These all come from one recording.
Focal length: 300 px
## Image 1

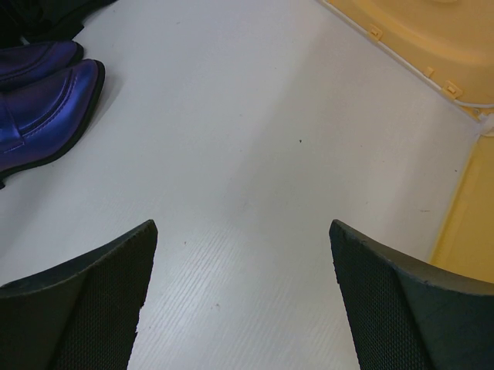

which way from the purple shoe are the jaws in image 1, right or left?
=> right
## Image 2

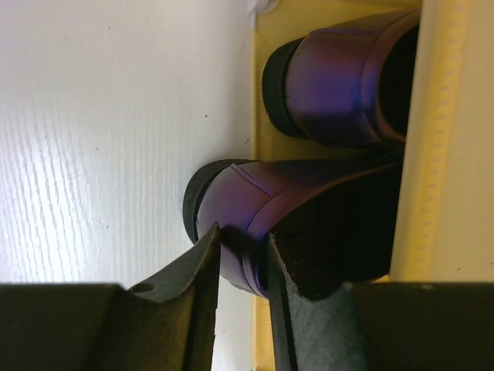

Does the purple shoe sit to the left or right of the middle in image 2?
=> right
